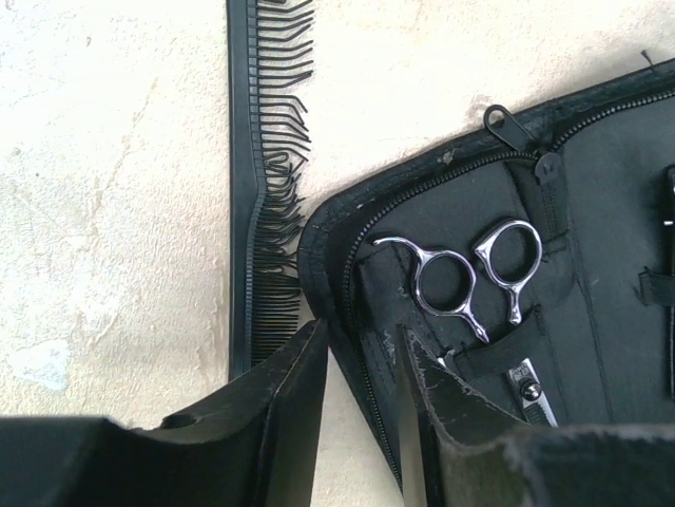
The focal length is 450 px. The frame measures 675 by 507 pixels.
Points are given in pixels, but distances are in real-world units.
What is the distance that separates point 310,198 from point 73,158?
0.069 metres

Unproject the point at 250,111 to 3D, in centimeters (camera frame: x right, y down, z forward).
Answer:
(-2.6, -4.4, 14.3)

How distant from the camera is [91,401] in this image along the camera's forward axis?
0.515 ft

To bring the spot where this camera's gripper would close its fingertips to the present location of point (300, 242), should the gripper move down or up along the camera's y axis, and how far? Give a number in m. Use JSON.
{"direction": "up", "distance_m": 0.029}

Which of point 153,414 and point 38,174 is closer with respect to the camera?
point 38,174

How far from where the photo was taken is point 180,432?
2.55 inches

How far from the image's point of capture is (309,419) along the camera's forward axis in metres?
0.104

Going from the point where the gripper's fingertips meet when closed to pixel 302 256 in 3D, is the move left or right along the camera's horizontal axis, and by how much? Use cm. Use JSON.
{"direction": "left", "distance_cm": 1.9}

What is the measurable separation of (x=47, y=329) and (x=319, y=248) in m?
0.087

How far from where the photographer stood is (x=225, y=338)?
0.533 ft

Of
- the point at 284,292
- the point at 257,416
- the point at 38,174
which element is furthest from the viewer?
the point at 284,292

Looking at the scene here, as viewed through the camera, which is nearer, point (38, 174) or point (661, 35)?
point (38, 174)

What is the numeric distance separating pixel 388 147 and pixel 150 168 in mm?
76

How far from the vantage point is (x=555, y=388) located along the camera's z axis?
0.638ft

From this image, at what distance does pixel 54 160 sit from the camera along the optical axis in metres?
0.136

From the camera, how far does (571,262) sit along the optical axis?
0.180 metres

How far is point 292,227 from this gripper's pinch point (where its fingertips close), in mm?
42

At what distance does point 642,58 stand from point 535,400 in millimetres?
150

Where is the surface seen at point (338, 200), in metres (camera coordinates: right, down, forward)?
(0.001, -0.018, 0.156)

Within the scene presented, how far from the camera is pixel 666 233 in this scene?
0.170 metres

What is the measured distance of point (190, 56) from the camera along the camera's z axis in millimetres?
137

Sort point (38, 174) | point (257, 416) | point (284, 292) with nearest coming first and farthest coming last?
point (257, 416) → point (38, 174) → point (284, 292)

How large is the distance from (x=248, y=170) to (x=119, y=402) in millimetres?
89

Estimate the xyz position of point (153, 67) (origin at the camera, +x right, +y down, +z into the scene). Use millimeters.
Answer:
(-52, -53, 136)

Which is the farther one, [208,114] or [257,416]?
[208,114]

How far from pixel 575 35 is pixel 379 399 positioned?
0.158 m

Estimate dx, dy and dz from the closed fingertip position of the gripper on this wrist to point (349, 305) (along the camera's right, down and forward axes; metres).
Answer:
(-0.003, -0.007, 0.012)
